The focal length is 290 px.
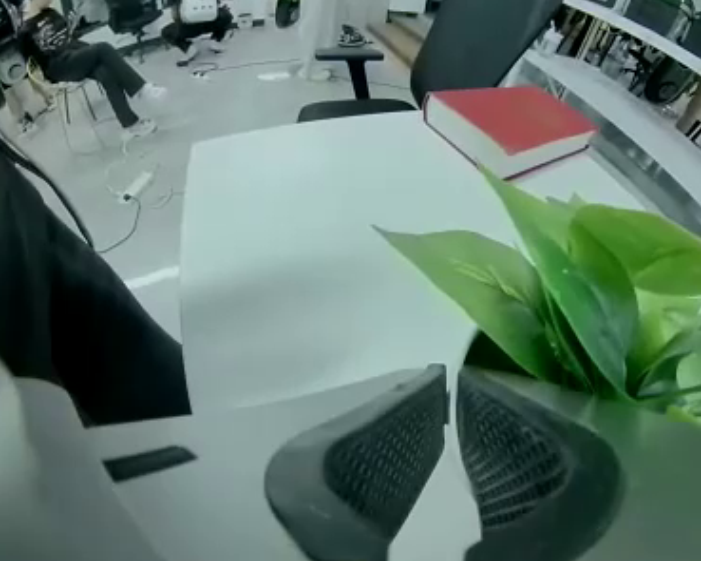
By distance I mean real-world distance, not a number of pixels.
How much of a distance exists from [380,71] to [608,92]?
199.7 centimetres

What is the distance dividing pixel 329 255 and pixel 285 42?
147.09 inches

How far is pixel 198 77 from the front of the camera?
93.08 inches

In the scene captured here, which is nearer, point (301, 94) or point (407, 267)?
point (407, 267)

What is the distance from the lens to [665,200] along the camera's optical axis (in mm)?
1022

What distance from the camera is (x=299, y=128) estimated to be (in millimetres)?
388

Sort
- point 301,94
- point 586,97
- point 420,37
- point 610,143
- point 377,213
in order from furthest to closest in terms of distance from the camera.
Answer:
point 420,37, point 301,94, point 610,143, point 586,97, point 377,213

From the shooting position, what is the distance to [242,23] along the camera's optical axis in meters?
3.24

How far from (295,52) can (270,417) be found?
3.51 meters

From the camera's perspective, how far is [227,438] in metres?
0.19

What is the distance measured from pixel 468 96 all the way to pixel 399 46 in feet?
10.35

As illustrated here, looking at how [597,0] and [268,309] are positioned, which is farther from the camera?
[597,0]

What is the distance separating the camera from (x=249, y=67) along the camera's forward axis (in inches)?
95.38

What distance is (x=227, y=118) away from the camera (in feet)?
6.47

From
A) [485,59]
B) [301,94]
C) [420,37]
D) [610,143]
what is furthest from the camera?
[420,37]

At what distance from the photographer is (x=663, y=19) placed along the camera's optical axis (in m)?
0.40

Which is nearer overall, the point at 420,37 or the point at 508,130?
the point at 508,130

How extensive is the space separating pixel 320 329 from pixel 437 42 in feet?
3.30

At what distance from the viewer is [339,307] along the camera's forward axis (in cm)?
25.0

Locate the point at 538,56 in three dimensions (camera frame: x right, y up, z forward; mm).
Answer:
(954, 1235, 1040)

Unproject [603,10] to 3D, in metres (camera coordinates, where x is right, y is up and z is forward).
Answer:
(1.011, 1.182, 0.577)

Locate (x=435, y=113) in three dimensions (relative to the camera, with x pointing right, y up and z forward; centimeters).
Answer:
(11.4, 24.5, 36.4)

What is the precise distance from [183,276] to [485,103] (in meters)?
0.44
